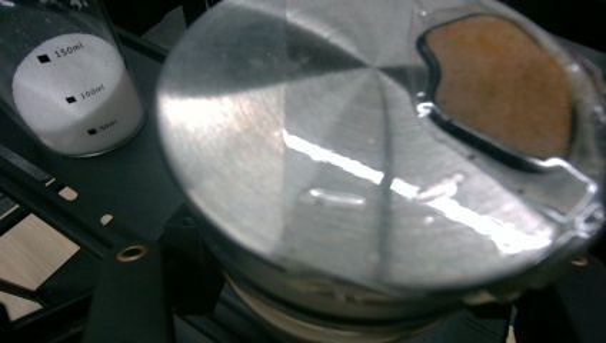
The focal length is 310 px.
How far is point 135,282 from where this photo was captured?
0.07 m

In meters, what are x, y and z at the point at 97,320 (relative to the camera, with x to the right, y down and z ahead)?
(-0.038, 0.028, 0.057)

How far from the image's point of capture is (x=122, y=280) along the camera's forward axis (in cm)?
6.6

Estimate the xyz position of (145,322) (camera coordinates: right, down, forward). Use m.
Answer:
(-0.029, 0.028, 0.057)

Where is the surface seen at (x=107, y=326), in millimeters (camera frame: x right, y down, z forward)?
(-35, 28, 56)

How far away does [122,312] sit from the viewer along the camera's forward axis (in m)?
0.06

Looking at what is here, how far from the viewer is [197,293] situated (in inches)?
3.25

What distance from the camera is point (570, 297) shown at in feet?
0.20

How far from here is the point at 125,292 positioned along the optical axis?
6.3 cm

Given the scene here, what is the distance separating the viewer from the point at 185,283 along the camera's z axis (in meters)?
0.08

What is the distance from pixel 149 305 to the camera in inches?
2.38

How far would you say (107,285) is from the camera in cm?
6.5
